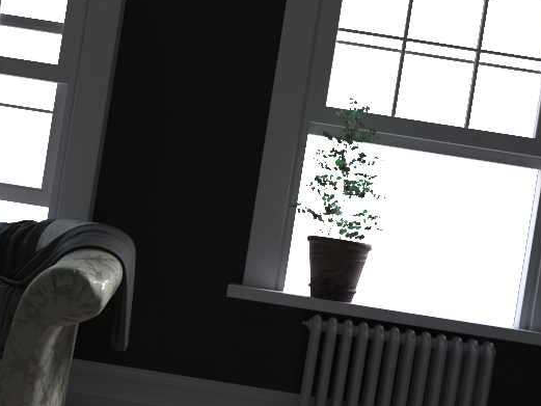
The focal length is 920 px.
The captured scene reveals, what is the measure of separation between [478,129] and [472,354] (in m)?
1.30

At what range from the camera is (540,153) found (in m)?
5.32

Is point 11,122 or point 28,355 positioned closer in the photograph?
point 28,355

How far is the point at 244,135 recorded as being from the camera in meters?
5.43

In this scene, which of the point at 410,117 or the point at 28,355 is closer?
the point at 28,355

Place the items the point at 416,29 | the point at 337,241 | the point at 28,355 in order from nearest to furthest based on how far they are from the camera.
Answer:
the point at 28,355, the point at 337,241, the point at 416,29

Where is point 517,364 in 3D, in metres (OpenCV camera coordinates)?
(1.45, 0.95, 5.36)

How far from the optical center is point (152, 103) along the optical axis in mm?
5437

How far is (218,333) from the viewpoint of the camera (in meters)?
5.37

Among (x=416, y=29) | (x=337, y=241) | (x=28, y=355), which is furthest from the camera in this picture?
(x=416, y=29)

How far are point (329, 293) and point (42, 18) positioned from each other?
2.29 m

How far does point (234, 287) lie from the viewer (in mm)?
5088

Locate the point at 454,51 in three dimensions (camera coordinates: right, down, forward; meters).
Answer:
(1.06, -0.87, 5.37)

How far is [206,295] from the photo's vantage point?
17.6ft

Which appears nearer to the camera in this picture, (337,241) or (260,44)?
(337,241)

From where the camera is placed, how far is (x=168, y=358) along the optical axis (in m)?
5.36

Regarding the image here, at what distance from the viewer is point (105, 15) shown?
5.32m

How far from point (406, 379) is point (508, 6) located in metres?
2.21

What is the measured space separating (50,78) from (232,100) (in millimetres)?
1052

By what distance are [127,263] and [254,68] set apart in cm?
179

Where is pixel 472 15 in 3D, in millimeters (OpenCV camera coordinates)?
(1161, -1074, 5381)

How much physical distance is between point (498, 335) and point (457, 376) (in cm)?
34

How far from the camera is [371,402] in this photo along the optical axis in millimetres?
4966
